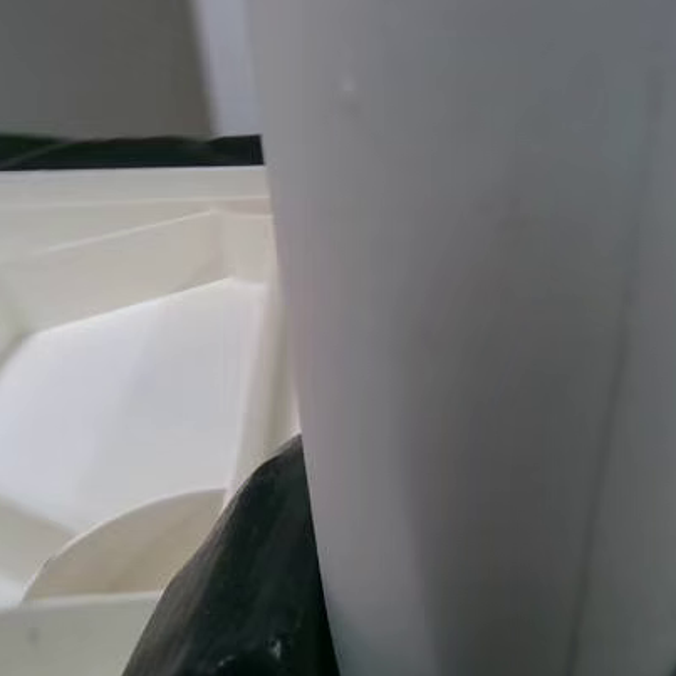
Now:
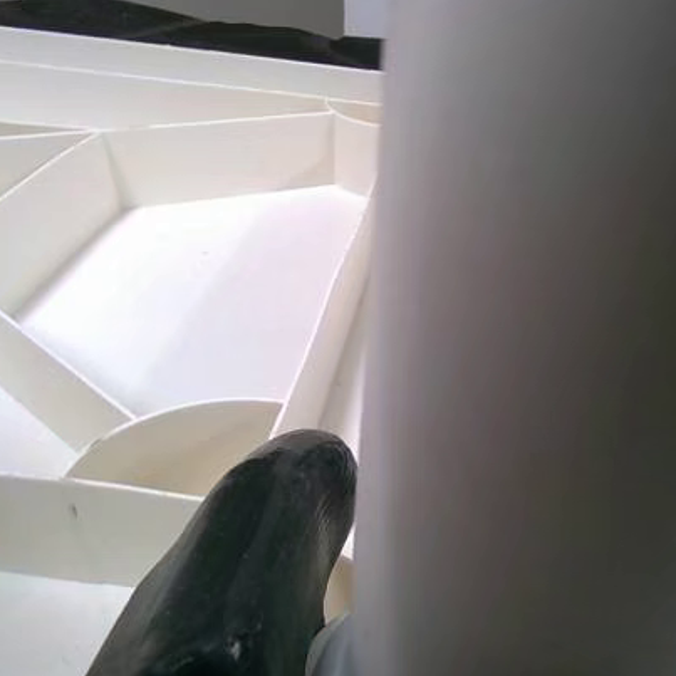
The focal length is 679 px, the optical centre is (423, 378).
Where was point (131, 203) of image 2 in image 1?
[27, 329]
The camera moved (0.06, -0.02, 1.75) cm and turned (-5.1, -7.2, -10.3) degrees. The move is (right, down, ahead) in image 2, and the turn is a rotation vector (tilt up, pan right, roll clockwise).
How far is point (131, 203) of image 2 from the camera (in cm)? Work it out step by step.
Match in image 1: (27, 329)
Lens distortion: small
Without the rotation = (27, 329) rotated by (5.1, 7.2, 10.3) degrees = (148, 213)
Shift in x = 148 - 131 = 17 px
Pixels from centre = 148 - 423 = -275 px
Depth = (focal length × move right - pixels from centre × move ahead) / shift = (679 × 0.06 - (-275) × 1.75) / 17 = (40.74 - (-481.25)) / 17 = 521.99 / 17 = 30.7 cm
